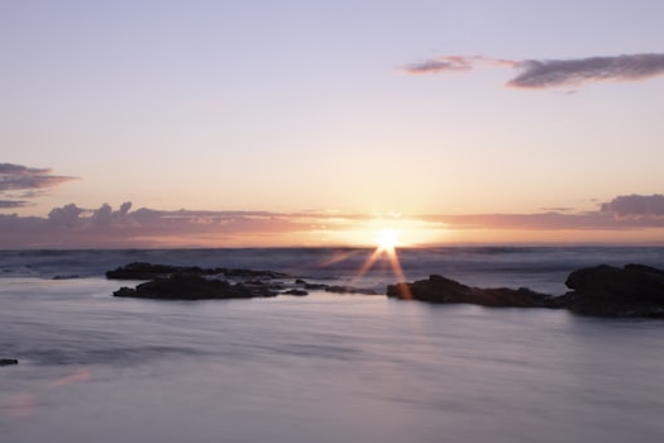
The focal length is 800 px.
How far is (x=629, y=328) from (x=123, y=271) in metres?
32.9

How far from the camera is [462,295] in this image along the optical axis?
28863mm

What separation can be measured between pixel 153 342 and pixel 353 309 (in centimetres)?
1087

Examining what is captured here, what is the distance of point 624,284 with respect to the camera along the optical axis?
24.9 metres

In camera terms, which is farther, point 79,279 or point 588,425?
point 79,279

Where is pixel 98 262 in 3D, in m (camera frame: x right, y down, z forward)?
(-22.86, 3.98, 75.81)

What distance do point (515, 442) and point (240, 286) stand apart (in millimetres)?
24909

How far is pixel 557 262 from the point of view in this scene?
256ft

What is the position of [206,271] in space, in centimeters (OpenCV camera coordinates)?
(-720, 287, 4505)

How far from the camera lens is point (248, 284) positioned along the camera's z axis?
37088mm

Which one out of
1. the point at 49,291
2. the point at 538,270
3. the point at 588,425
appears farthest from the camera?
the point at 538,270

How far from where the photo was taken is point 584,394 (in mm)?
11240

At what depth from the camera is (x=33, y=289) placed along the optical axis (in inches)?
1410

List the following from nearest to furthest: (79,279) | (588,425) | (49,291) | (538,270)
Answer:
1. (588,425)
2. (49,291)
3. (79,279)
4. (538,270)

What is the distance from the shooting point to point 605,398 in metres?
11.0

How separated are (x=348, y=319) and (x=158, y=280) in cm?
1058

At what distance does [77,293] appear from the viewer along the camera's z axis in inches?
1294

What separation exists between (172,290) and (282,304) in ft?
14.9

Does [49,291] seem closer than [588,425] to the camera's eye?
No

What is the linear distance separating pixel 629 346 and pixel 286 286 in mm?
22225

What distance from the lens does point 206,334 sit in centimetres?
1794

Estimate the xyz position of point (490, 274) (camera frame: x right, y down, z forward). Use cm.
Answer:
(1168, 405, 6111)
